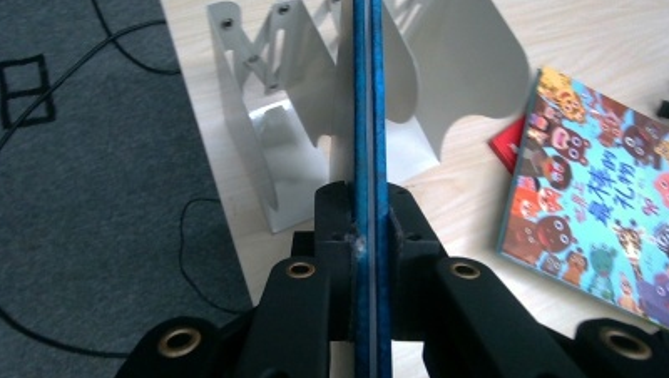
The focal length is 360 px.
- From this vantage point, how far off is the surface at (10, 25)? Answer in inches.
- 39.4in
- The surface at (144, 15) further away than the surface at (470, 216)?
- yes
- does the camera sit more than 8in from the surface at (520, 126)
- yes
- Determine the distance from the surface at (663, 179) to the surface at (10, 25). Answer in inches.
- 59.2in
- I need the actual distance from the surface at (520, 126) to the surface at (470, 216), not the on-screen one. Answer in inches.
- 5.6in
